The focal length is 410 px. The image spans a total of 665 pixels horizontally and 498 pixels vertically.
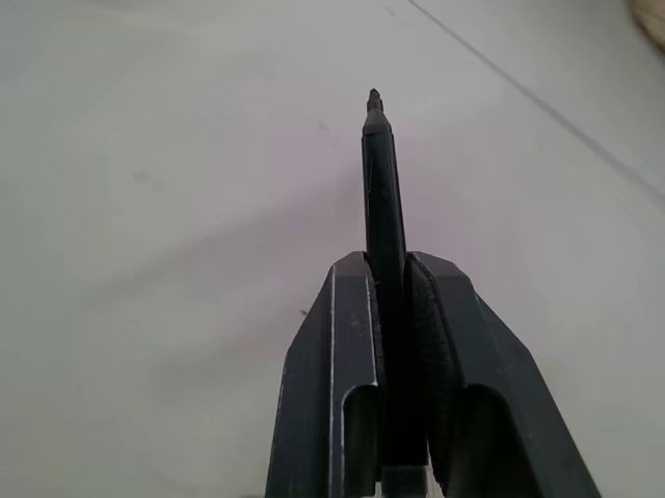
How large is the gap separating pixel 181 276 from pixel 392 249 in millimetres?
95

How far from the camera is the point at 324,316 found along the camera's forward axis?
2.74 inches

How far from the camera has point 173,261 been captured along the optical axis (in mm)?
158

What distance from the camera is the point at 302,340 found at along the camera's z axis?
0.067 m

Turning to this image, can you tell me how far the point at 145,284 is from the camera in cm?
15.2

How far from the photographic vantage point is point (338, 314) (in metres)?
0.068

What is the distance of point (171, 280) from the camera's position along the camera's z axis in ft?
0.505

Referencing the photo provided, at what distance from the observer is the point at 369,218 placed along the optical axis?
0.097 meters

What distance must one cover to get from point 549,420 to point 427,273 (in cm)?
3.0

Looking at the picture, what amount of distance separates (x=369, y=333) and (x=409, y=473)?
0.028m

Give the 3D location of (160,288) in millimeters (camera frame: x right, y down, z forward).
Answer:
(-62, 15, 152)

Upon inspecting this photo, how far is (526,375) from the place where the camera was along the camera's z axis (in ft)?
0.200

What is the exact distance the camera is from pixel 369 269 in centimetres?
8.3

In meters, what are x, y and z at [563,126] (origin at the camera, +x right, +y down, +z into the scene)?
(0.132, -0.069, 0.227)

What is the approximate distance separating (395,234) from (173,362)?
91 mm

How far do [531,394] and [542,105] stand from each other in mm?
222

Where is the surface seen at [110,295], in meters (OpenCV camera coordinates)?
(-0.079, 0.017, 0.149)
